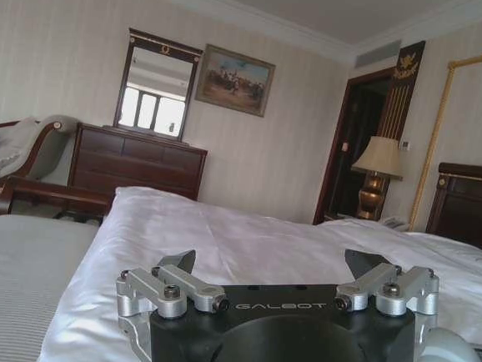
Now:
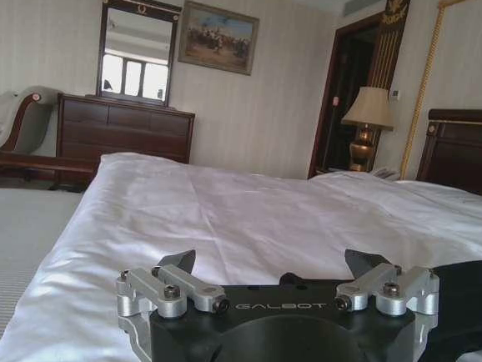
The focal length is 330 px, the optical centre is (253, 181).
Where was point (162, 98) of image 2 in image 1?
[174, 132]
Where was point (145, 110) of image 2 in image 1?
[159, 144]
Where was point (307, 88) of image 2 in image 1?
[317, 133]
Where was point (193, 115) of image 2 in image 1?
[205, 152]
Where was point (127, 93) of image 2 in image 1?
[141, 125]
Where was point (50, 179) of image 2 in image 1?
[58, 205]
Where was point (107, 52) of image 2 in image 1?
[128, 87]
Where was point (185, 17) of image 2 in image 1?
[205, 60]
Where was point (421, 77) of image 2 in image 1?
[431, 131]
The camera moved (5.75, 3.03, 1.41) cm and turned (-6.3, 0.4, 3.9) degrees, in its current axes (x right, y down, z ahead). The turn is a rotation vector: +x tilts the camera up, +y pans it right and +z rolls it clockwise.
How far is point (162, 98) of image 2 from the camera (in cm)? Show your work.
Match in image 1: (174, 132)
Lens distortion: small
Without the rotation = (174, 132) rotated by (6.3, -0.4, -3.9) degrees = (165, 100)
Disparity in x = 165 - 162 = 3 px, too small to triangulate
Estimated depth: about 344.6 cm
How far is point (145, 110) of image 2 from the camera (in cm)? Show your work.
Match in image 1: (159, 144)
Lens distortion: small
Without the rotation = (159, 144) rotated by (6.3, -0.4, -3.9) degrees = (151, 113)
Disparity in x = 151 - 145 = 6 px, too small to triangulate
Estimated depth: about 300.9 cm
